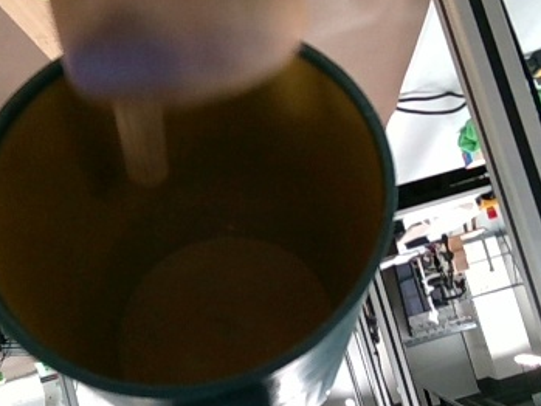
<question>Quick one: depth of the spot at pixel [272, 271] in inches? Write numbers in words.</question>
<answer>seven inches</answer>
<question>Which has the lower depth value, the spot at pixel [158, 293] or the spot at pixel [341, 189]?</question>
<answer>the spot at pixel [341, 189]</answer>
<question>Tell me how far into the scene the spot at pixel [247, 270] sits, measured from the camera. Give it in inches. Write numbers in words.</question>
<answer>seven inches</answer>
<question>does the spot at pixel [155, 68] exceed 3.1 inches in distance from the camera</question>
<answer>yes</answer>
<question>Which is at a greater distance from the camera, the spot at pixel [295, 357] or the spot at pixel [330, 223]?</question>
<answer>the spot at pixel [330, 223]</answer>
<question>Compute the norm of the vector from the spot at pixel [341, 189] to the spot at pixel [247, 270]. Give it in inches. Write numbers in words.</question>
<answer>two inches</answer>
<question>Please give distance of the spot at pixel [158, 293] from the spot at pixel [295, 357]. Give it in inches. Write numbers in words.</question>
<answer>four inches</answer>
